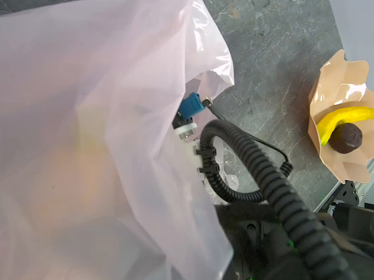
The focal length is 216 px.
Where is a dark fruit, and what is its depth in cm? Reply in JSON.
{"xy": [346, 138], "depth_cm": 43.8}
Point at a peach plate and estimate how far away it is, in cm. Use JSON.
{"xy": [337, 79], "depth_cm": 46.9}
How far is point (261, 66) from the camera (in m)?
0.40
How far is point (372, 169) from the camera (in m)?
0.58
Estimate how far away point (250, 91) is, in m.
0.39
